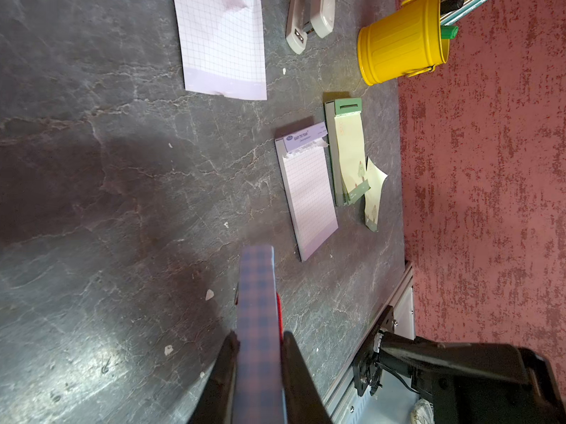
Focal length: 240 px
pixel column 258, row 285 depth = 10.1 cm
sensor-to-pixel column 94, row 23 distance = 13.4 cm
farther object (pixel column 89, row 270 | pixel column 315, row 308) = pixel column 315, row 308
distance camera to pixel column 370, row 357 = 47.6 cm
pixel column 57, row 252 camera distance = 12.3 cm
measured depth of pixel column 150, row 233 = 16.3 cm
